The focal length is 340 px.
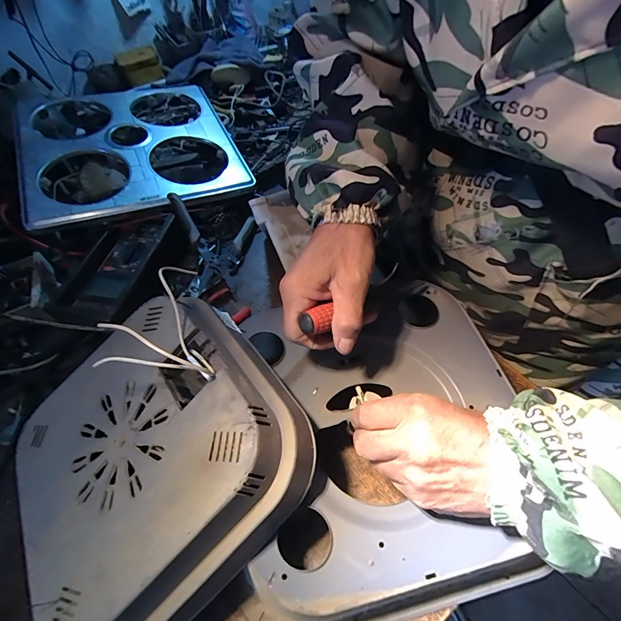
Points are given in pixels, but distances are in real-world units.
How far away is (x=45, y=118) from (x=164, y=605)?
0.835m

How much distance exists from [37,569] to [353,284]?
0.336 m

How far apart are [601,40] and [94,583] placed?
42.8 cm

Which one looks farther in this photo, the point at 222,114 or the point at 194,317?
the point at 222,114

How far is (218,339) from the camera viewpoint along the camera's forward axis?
31.2cm

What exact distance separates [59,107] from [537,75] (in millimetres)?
885

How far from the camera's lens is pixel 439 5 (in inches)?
8.67

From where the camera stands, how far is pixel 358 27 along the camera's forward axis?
0.980 ft

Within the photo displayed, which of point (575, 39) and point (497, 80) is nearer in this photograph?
point (575, 39)

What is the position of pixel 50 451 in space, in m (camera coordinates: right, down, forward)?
(-0.245, 0.133, 0.312)

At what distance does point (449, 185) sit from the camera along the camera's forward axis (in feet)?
1.235

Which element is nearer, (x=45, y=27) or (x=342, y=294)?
(x=342, y=294)

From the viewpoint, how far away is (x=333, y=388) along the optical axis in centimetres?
33.6

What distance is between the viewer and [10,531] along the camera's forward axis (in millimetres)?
340

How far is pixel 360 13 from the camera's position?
0.993 ft

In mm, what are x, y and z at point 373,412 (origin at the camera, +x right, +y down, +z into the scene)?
(49, 79, 265)

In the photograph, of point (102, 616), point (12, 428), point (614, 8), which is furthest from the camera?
point (12, 428)

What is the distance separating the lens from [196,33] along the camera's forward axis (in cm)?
91.1

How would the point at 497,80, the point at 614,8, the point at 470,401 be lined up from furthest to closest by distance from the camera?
1. the point at 470,401
2. the point at 497,80
3. the point at 614,8

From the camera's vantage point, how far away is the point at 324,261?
0.276m

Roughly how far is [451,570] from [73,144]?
2.513ft

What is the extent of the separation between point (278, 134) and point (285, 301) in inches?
21.86

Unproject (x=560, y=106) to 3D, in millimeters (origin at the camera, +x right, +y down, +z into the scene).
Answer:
(132, -108, 188)
